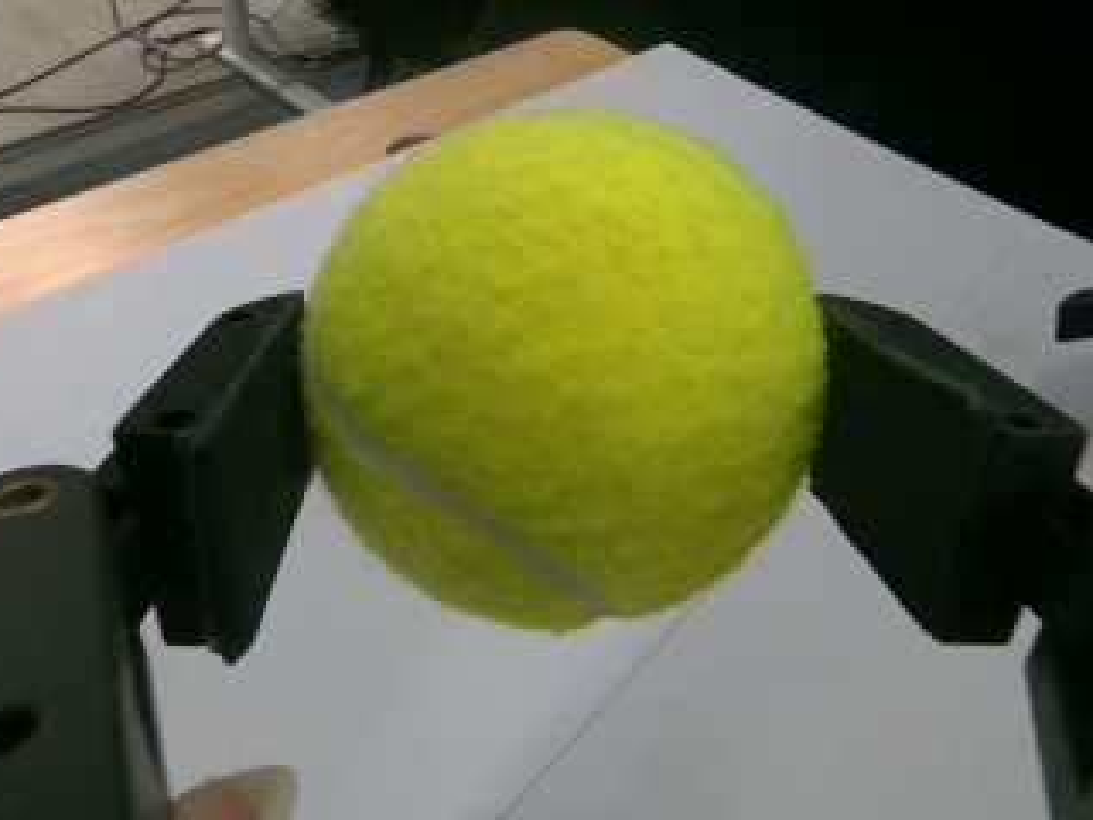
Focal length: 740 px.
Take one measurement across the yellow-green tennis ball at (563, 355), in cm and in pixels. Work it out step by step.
Physical size ≈ 5.4 cm
Opposite edges: (563, 111), (563, 626)
Apparent size = 626 − 111 = 515 px
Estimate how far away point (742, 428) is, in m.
0.070
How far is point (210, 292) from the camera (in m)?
0.354
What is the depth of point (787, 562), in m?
0.287
